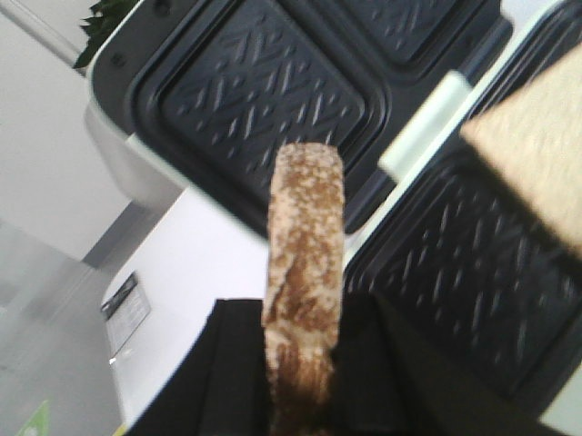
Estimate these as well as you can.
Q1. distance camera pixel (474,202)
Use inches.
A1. ~10.0 inches.

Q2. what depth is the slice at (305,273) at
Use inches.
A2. ~3.7 inches.

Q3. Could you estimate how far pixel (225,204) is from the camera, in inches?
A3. ~10.6 inches.

